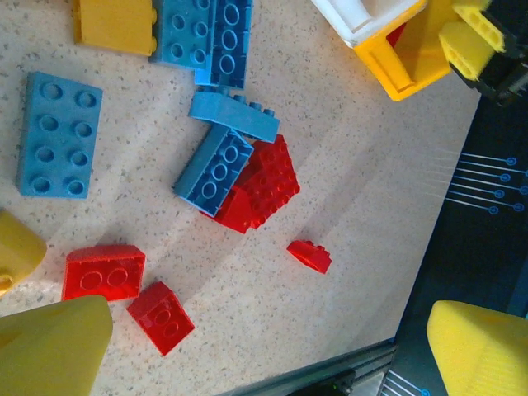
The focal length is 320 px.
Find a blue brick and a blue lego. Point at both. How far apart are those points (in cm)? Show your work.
Blue brick: at (211, 172), depth ≈ 23.9 cm
Blue lego: at (63, 107), depth ≈ 16.5 cm
Difference across the image ≈ 7.2 cm
Depth difference = 23.9 − 16.5 = 7.4 cm
Total distance = √(difference across the image² + depth difference²) = √(7.2² + 7.4²) = 10.3 cm
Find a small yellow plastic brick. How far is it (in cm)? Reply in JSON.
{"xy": [118, 25], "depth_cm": 17.7}
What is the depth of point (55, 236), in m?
0.197
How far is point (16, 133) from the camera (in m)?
0.170
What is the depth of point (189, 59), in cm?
20.5
